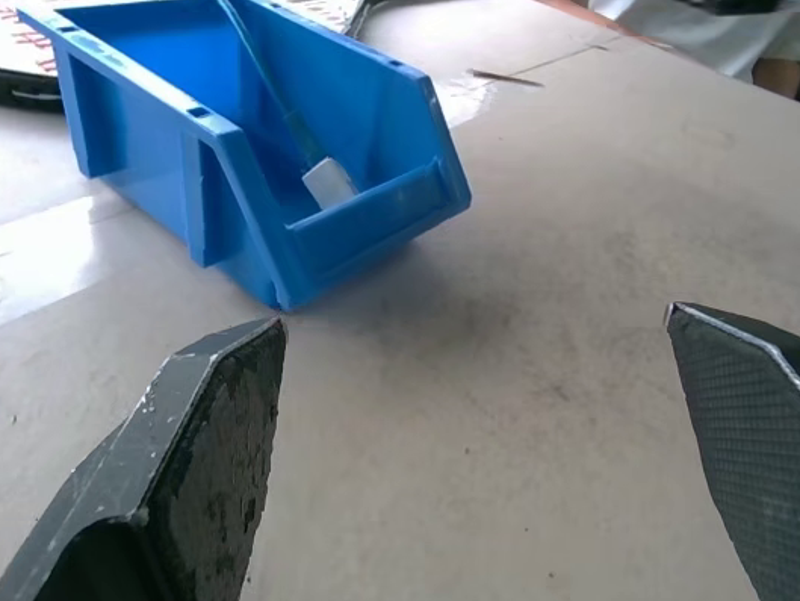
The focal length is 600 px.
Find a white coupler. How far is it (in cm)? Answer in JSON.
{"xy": [327, 182], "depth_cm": 26.7}
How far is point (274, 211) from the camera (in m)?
0.20
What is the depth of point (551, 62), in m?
0.51
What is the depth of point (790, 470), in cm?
6.9
